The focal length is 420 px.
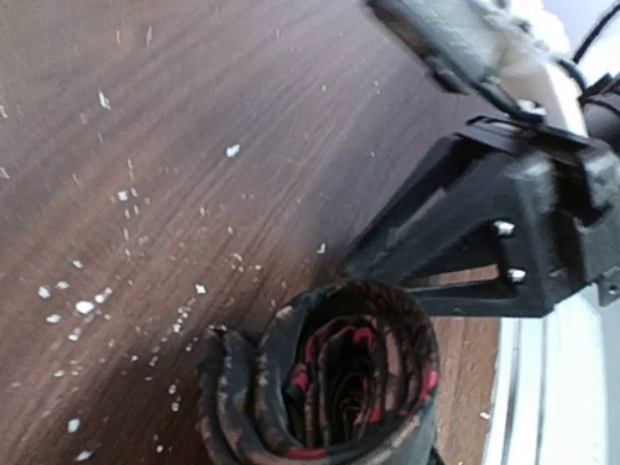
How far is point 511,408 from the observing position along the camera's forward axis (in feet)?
0.645

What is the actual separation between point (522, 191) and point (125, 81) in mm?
187

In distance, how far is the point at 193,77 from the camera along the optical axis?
0.700 feet

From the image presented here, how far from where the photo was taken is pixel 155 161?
0.567ft

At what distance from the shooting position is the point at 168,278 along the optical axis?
0.149 metres

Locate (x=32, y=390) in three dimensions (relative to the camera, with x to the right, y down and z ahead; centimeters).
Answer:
(-8.8, 4.8, 10.5)

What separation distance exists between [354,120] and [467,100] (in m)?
0.199

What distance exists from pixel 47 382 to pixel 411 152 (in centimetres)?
25.1

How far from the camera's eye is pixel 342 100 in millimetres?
272

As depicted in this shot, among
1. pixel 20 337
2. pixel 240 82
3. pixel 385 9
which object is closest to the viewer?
pixel 20 337

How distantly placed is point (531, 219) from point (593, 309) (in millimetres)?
260

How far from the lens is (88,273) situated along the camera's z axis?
0.134 metres

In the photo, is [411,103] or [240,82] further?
[411,103]

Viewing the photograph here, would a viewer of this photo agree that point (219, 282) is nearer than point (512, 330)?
Yes

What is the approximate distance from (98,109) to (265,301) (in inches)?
4.61

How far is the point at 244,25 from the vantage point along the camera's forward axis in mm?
266

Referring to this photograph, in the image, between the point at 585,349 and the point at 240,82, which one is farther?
the point at 585,349

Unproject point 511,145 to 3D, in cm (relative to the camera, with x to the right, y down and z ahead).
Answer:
(7.3, -3.3, 13.8)

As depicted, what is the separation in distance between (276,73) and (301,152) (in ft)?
0.220

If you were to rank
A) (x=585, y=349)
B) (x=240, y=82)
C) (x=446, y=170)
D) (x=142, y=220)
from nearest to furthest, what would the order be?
(x=142, y=220), (x=446, y=170), (x=240, y=82), (x=585, y=349)

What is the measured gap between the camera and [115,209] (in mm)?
152

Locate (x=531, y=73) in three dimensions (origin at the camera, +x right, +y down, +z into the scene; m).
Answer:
(0.078, -0.058, 0.127)

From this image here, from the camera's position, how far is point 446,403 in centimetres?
17.8
